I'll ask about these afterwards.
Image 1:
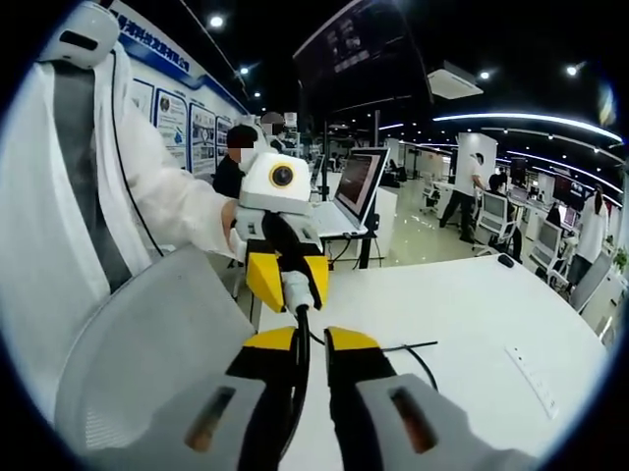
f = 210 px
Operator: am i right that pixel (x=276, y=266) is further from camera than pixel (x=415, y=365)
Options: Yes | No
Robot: No
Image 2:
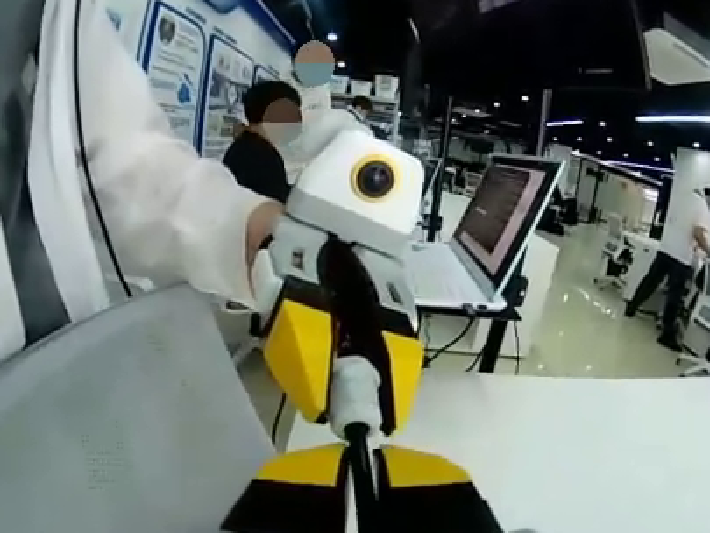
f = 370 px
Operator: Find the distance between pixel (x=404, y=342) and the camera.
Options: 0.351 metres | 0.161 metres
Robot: 0.161 metres
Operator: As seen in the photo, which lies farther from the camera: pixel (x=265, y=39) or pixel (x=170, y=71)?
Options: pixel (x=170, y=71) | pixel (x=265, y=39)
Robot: pixel (x=265, y=39)
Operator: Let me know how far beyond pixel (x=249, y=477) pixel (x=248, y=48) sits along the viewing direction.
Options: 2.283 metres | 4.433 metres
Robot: 2.283 metres
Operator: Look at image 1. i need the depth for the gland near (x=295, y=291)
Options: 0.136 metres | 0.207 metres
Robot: 0.136 metres
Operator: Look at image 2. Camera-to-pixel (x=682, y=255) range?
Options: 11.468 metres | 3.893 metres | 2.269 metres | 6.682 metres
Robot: 2.269 metres
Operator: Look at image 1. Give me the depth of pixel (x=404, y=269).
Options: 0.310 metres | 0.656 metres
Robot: 0.656 metres
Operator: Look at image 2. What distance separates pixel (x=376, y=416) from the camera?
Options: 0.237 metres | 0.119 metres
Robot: 0.119 metres
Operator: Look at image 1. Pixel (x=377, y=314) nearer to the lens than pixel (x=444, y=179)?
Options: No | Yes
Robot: Yes
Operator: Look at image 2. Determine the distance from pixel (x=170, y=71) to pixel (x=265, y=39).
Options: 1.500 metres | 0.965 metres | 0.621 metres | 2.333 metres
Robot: 1.500 metres
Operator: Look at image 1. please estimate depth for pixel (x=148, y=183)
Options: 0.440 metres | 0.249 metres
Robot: 0.249 metres
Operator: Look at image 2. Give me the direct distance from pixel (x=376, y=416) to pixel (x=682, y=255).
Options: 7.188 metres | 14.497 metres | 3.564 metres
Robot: 3.564 metres
